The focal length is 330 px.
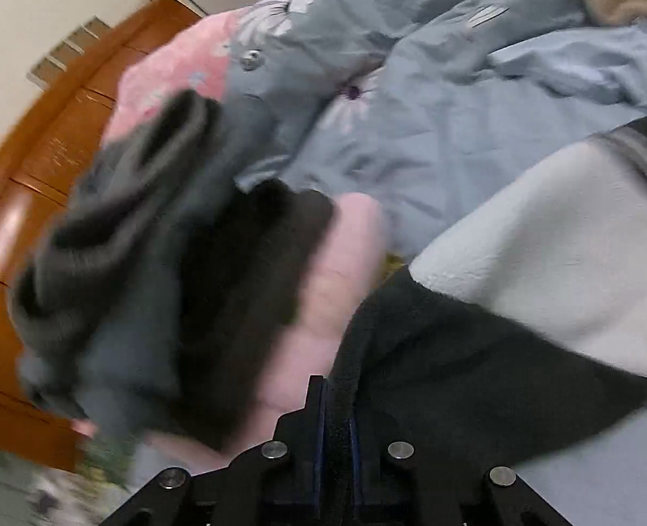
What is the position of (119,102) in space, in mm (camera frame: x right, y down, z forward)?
(-402, -328, 513)

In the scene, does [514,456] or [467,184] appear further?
[467,184]

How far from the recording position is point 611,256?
12.2 centimetres

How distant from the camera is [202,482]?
62 millimetres

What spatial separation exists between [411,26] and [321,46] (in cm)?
13.9

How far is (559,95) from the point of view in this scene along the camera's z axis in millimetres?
228

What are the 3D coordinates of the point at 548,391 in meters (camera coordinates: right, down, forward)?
(0.111, 0.061, 0.126)

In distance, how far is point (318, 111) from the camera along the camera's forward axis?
0.472 meters

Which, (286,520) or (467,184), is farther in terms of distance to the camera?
(467,184)

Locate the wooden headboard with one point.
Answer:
(3, 219)

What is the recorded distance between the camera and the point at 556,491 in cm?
12.0

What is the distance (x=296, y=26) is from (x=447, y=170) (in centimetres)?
31.0

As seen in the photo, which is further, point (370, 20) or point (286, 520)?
point (370, 20)

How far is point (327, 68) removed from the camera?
0.429m

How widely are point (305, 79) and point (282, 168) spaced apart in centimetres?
14.0

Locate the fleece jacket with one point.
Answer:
[568,264]

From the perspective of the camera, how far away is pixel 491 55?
28.8 cm

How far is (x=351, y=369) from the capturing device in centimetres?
10.6

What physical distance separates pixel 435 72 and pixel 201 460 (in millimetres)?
431
